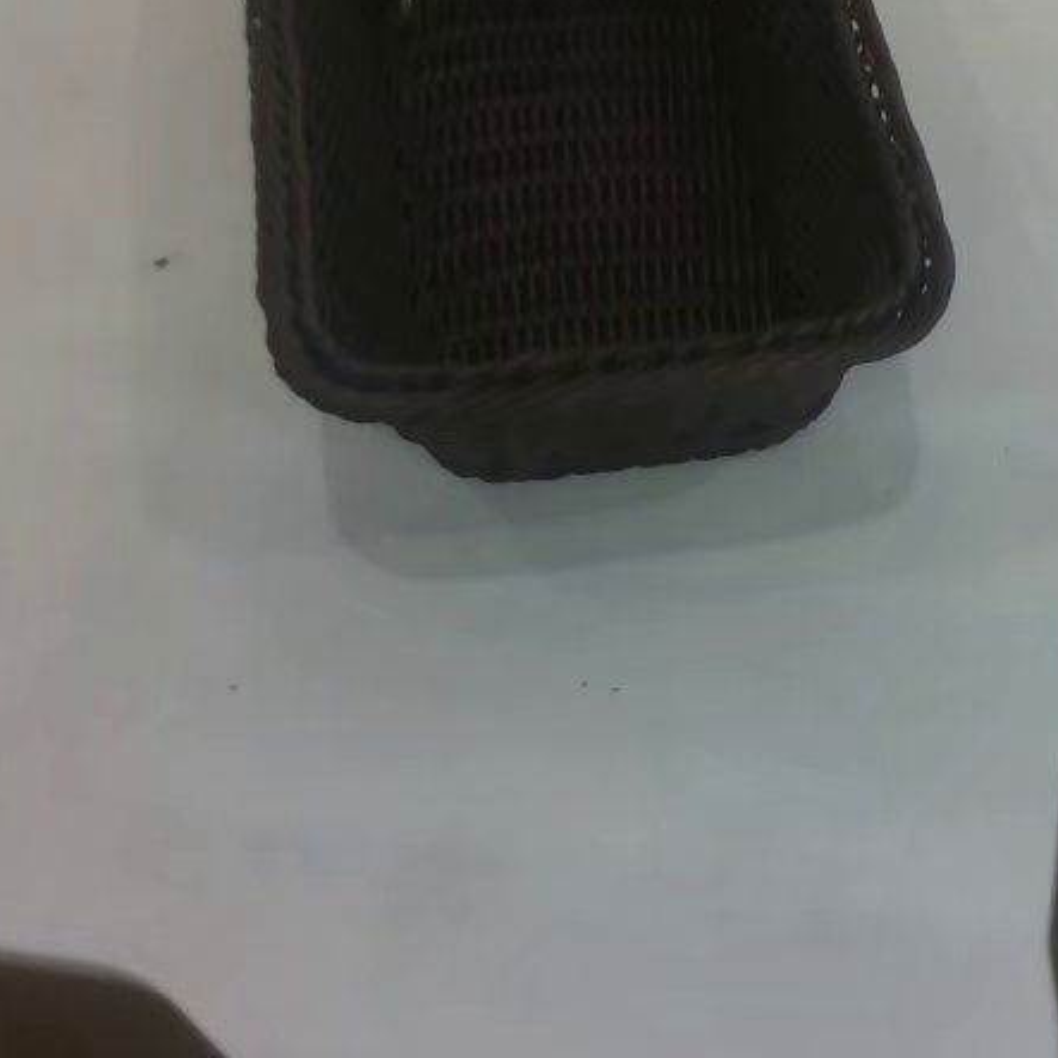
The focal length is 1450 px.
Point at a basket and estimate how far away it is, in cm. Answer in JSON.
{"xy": [588, 177], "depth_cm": 54.9}
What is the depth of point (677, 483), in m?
0.497
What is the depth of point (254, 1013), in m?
0.404
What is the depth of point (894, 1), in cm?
62.3
